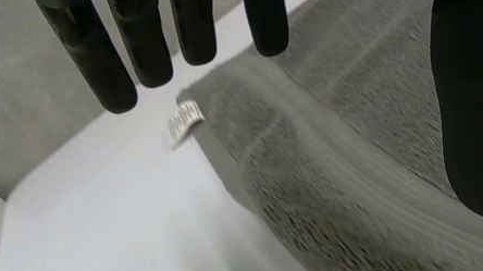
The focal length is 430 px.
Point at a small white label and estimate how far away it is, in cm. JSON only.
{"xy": [189, 114], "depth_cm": 45.1}
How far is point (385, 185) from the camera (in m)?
0.250
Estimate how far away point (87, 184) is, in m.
0.482
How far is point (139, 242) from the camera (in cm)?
34.5
